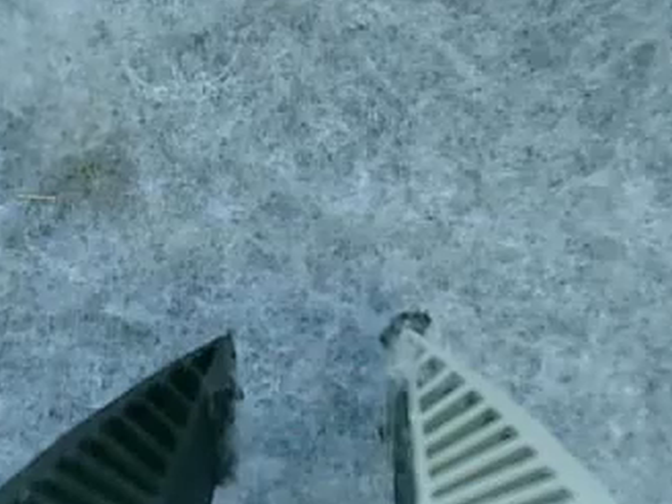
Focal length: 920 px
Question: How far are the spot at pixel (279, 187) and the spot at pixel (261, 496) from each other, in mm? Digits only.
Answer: 44

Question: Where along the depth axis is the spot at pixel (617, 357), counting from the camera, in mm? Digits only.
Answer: 127

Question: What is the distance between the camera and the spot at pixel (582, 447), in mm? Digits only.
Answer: 127

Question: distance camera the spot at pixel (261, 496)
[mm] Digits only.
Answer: 133

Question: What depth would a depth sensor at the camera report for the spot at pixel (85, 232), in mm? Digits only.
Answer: 137

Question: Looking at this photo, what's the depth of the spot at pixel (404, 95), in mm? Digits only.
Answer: 132

